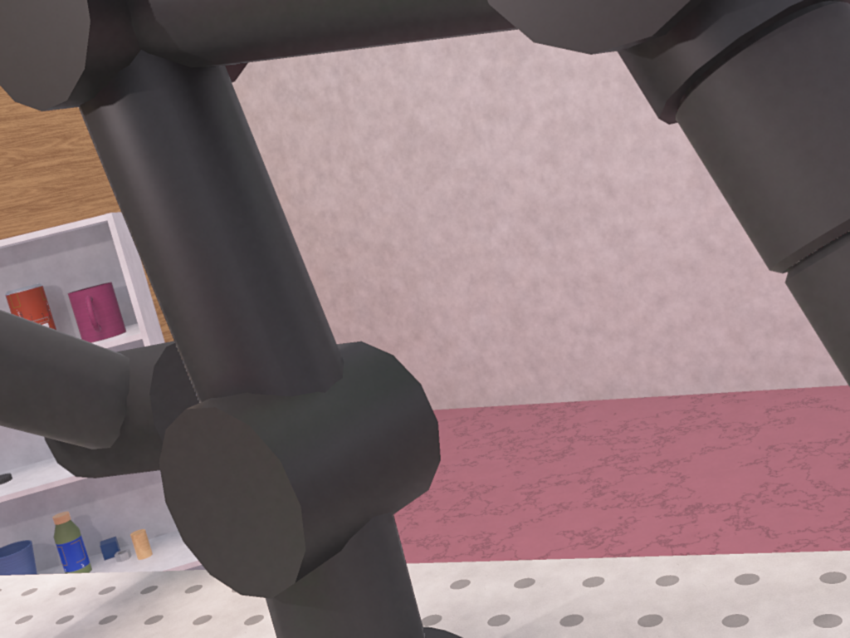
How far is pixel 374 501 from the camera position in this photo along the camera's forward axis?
0.49m

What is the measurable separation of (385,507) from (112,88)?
0.25 meters

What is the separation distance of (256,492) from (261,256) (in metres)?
0.11

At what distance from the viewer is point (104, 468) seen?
829mm

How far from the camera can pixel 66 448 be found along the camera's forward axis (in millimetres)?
821

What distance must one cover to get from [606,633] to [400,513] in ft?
8.02

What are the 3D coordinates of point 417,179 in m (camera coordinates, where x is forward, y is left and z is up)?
(3.881, 0.031, 0.554)

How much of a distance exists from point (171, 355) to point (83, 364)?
3.05 inches

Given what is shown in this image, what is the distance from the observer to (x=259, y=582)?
47.5 cm

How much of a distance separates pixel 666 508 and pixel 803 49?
2371 millimetres

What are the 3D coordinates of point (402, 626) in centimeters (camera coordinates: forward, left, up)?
(50.4, 1.2, -15.9)

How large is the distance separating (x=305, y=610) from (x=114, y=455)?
37.7 cm

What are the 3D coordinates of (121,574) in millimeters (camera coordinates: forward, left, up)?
(911, 284, -239)

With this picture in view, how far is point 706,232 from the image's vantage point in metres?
3.29

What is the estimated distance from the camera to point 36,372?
718mm

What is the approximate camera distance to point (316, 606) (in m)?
0.49

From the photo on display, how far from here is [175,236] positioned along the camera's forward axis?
47.2 cm

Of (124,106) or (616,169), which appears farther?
(616,169)

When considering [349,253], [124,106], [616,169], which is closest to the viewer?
[124,106]

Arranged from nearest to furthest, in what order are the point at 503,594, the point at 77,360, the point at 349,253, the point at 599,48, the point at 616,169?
1. the point at 599,48
2. the point at 503,594
3. the point at 77,360
4. the point at 616,169
5. the point at 349,253

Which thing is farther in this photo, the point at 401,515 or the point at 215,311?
the point at 401,515

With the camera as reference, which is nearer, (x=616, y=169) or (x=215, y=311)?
(x=215, y=311)

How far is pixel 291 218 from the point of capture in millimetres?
4305
